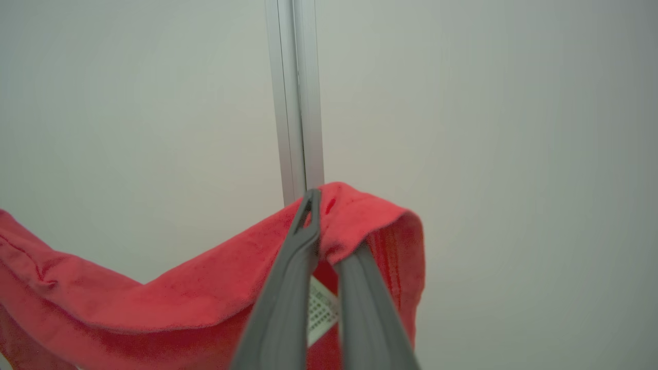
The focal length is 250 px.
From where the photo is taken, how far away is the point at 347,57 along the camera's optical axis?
1.108 ft

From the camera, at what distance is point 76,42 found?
415mm

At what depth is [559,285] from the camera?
358 millimetres

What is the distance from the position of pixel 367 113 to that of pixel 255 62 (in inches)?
7.13

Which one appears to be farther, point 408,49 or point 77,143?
point 77,143

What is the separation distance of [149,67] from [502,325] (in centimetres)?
70.4

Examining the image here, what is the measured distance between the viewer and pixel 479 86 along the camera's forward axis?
0.310m

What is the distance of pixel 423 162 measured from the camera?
14.25 inches

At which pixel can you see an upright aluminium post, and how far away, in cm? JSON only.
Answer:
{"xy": [293, 103], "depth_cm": 38.1}

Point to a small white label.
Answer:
(321, 311)

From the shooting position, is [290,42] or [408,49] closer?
[408,49]

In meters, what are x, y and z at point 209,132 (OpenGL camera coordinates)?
(-0.194, 0.082, -0.408)

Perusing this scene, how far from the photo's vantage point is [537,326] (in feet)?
1.235

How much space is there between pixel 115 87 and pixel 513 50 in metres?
0.604

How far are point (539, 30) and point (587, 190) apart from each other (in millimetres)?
216

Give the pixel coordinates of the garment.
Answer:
(154, 293)

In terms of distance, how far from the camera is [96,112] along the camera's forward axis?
1.435ft

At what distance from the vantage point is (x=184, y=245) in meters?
0.460

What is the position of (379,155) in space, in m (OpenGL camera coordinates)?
(0.076, 0.040, -0.373)

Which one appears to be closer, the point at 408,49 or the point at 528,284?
the point at 408,49
